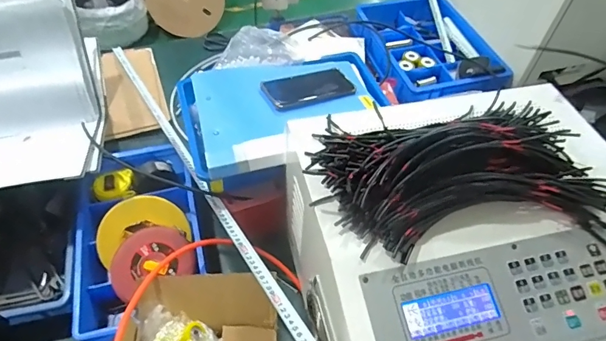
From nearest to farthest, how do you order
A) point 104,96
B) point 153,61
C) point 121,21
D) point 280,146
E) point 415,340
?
point 415,340 → point 280,146 → point 104,96 → point 153,61 → point 121,21

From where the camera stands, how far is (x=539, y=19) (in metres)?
1.178

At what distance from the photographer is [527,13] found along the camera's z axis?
1196mm

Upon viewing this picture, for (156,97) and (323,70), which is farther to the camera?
(156,97)

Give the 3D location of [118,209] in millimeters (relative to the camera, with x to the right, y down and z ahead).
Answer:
(-310, 66, 708)

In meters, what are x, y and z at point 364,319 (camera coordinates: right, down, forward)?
(0.061, 0.150, 0.423)

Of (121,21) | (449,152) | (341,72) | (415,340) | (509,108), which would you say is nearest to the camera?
(415,340)

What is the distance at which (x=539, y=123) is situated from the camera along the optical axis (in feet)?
1.762

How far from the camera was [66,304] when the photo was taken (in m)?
0.652

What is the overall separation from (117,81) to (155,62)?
4.36 inches

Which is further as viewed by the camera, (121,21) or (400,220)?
(121,21)

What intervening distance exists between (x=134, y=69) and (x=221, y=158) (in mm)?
602

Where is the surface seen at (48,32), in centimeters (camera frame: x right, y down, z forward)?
(-55.1, -29.9, 91.2)

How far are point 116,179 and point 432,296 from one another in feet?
2.009

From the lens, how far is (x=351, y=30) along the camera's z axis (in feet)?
3.933

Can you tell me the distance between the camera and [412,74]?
1.079m

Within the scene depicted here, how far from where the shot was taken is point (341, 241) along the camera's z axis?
0.457m

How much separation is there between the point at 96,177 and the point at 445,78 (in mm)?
832

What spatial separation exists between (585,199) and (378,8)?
875mm

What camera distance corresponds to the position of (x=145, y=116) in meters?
0.988

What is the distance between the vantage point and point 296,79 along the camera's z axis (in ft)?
2.557

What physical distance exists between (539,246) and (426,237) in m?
0.132

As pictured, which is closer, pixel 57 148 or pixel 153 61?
pixel 57 148
